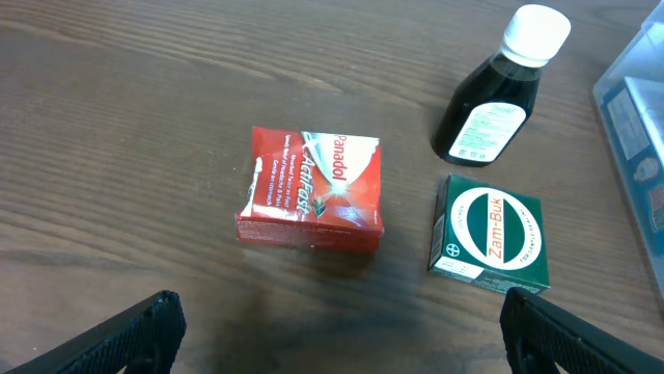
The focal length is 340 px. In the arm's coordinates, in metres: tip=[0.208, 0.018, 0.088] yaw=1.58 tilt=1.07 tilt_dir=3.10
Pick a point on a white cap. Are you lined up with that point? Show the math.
White cap: pixel (537, 29)
Where the gripper would land if lowered straight down: (311, 360)
Offset right in the picture ≈ 0.107 m
Offset up in the picture ≈ 0.146 m
Picture right, in the arm's axes = (cos(yaw), sin(yaw)) = (cos(1.58), sin(1.58)) = (-0.009, 1.000)
Picture up, in the arm's axes = (-sin(yaw), cos(yaw)) = (-1.000, -0.009)
Move = offset right × picture right + offset up × picture up = 0.107 × (-0.009, 1.000) + 0.146 × (-1.000, -0.009) = (-0.147, 0.106) m
New position = tip + move = (0.208, 0.018) + (-0.147, 0.106) = (0.061, 0.124) m
Distance to move = √((-0.147)² + 0.106²) = 0.181 m
Lined up (within 0.02 m)? 0.181 ≥ 0.02, so no
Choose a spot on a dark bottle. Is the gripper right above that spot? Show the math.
Dark bottle: pixel (490, 108)
Where the gripper would land if lowered straight down: (311, 360)
Offset right in the picture ≈ 0.103 m
Offset up in the picture ≈ 0.137 m
Picture right, in the arm's axes = (cos(yaw), sin(yaw)) = (cos(1.58), sin(1.58)) = (-0.009, 1.000)
Picture up, in the arm's axes = (-sin(yaw), cos(yaw)) = (-1.000, -0.009)
Move = offset right × picture right + offset up × picture up = 0.103 × (-0.009, 1.000) + 0.137 × (-1.000, -0.009) = (-0.138, 0.102) m
New position = tip + move = (0.208, 0.018) + (-0.138, 0.102) = (0.070, 0.120) m
Distance to move = √((-0.138)² + 0.102²) = 0.172 m
Lined up (within 0.02 m)? 0.172 ≥ 0.02, so no
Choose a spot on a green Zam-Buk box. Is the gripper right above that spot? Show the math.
Green Zam-Buk box: pixel (488, 240)
Where the gripper would land if lowered straight down: (311, 360)
Offset right in the picture ≈ 0.100 m
Offset up in the picture ≈ 0.062 m
Picture right, in the arm's axes = (cos(yaw), sin(yaw)) = (cos(1.58), sin(1.58)) = (-0.009, 1.000)
Picture up, in the arm's axes = (-sin(yaw), cos(yaw)) = (-1.000, -0.009)
Move = offset right × picture right + offset up × picture up = 0.100 × (-0.009, 1.000) + 0.062 × (-1.000, -0.009) = (-0.063, 0.099) m
New position = tip + move = (0.208, 0.018) + (-0.063, 0.099) = (0.145, 0.117) m
Distance to move = √((-0.063)² + 0.099²) = 0.117 m
Lined up (within 0.02 m)? 0.117 ≥ 0.02, so no
